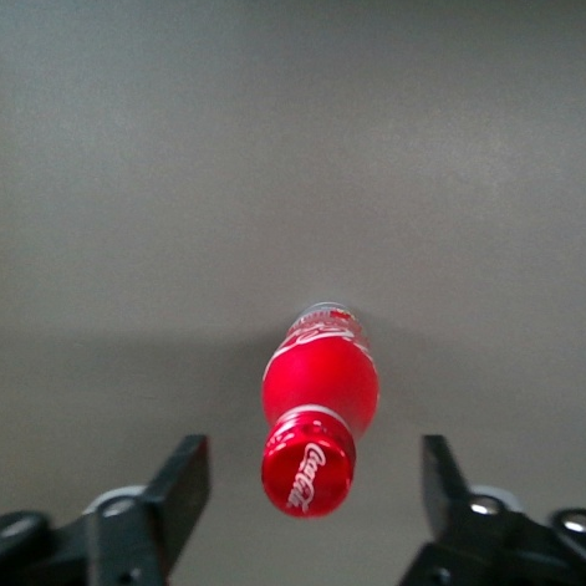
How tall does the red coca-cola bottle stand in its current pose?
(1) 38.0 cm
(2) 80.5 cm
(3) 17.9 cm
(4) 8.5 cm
3

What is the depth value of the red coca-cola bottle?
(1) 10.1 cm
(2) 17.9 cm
2

